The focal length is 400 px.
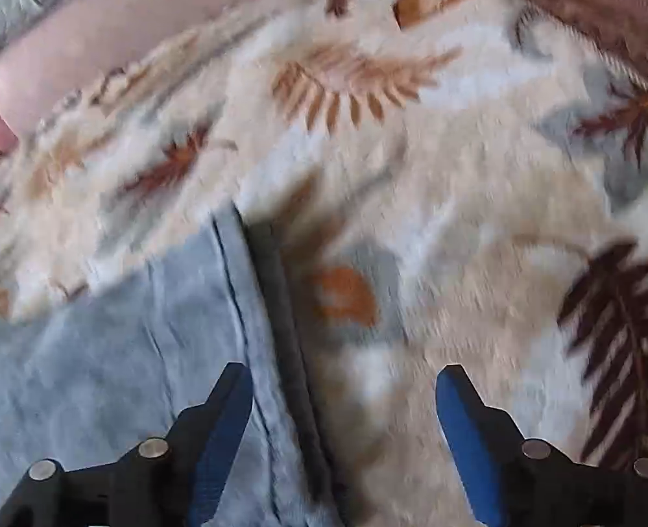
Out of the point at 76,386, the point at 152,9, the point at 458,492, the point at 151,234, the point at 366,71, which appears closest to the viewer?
the point at 458,492

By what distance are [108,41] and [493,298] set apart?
2.257ft

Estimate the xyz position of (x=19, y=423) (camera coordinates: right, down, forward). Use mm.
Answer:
(-217, 112, 205)

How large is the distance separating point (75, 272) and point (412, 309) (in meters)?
0.274

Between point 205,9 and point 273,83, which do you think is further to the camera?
point 205,9

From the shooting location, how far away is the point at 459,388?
0.098 m

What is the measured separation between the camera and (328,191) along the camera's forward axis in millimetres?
241

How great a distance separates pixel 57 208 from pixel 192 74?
214 mm

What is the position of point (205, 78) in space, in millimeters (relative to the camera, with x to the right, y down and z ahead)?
(-131, -201, 389)

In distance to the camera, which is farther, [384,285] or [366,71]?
[366,71]

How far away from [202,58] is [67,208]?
24.0 cm

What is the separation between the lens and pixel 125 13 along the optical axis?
1.635 ft

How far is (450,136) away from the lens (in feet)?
0.778

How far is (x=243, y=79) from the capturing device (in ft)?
1.148

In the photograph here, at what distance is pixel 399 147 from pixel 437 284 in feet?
0.341

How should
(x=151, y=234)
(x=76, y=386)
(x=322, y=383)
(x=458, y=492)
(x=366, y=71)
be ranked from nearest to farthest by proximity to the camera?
(x=458, y=492)
(x=322, y=383)
(x=76, y=386)
(x=151, y=234)
(x=366, y=71)

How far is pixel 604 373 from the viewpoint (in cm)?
13.6

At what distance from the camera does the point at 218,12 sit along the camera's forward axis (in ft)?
1.751

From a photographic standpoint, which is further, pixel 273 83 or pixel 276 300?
pixel 273 83

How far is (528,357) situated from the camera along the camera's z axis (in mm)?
152

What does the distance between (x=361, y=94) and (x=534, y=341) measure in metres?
0.223

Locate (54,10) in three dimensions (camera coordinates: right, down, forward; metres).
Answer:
(-0.477, -0.441, 0.470)

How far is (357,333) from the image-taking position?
18.3 cm
